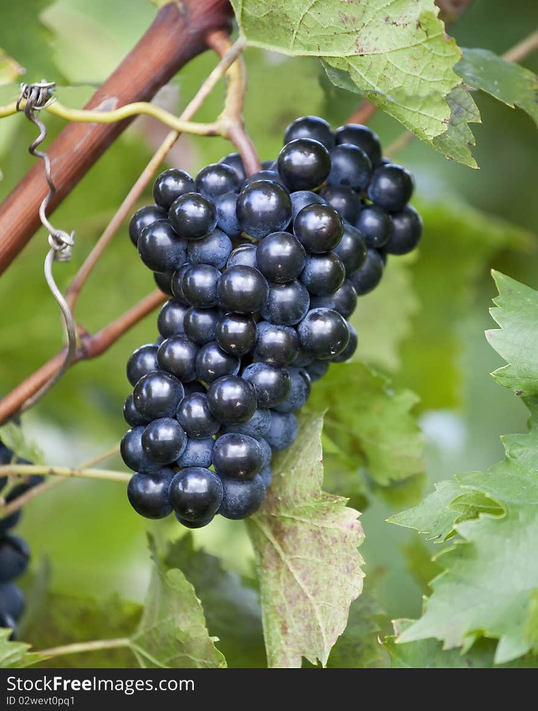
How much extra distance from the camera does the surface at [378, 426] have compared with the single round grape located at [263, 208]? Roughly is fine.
Around 10 centimetres.

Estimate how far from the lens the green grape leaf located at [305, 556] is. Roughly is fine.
Around 37 centimetres.

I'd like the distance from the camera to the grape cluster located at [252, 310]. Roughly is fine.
Around 33 centimetres.

